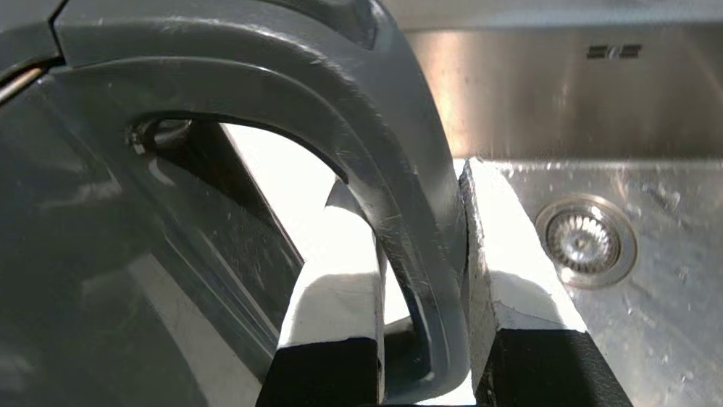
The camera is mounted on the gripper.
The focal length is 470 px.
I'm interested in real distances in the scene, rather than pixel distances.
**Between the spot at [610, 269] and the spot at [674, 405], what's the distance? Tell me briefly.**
Around 146 mm, point to point.

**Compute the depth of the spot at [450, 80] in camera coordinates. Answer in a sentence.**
I'd estimate 465 mm.

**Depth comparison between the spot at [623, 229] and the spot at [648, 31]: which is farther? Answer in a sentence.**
The more distant is the spot at [623, 229].

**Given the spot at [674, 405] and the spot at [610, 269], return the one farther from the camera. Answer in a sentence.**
The spot at [610, 269] is further.

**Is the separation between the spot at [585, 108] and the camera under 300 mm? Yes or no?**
No.

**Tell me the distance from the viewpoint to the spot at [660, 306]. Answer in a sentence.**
It's about 489 mm away.

